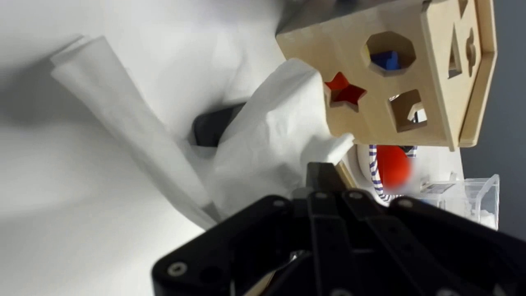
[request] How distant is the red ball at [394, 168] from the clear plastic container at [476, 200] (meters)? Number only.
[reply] 0.250
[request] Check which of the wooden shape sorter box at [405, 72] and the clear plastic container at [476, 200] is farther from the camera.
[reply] clear plastic container
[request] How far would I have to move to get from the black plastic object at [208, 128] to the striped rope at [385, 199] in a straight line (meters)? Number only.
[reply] 0.278
